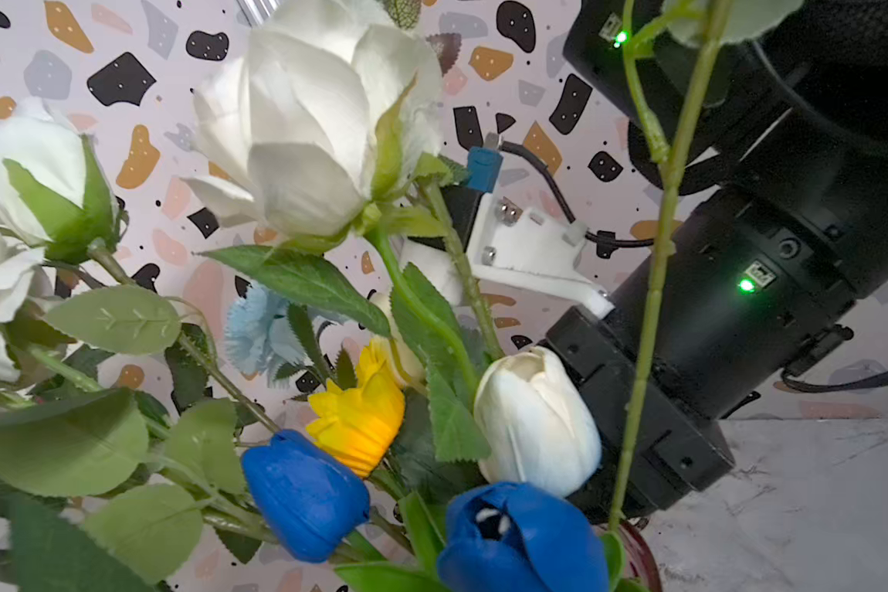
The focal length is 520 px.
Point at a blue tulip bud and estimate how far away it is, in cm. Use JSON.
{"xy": [313, 503], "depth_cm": 18.1}
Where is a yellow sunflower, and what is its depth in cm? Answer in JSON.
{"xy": [359, 423], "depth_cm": 21.1}
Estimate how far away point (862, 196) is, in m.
0.143
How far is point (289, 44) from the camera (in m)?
0.136
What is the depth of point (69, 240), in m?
0.185
